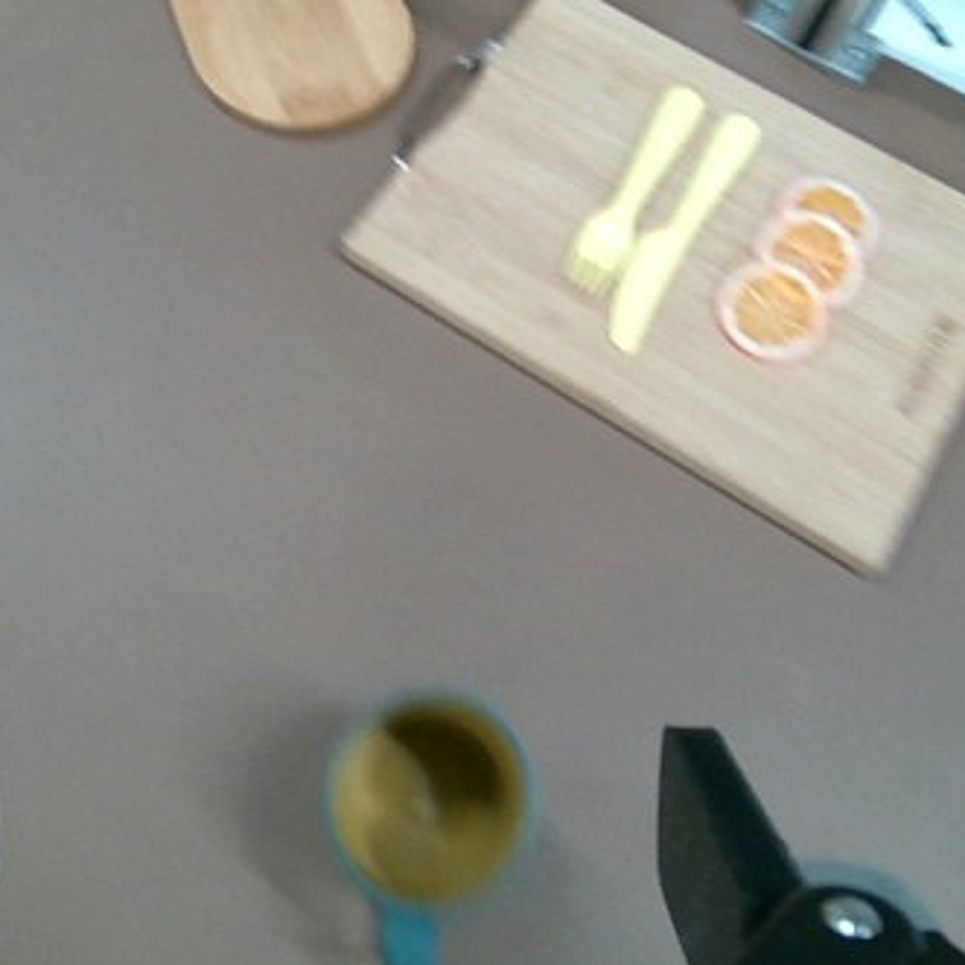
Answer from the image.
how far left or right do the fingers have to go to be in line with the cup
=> It comes to 1.0 inches right.
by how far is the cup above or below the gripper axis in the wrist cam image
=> You need 6.8 inches down.
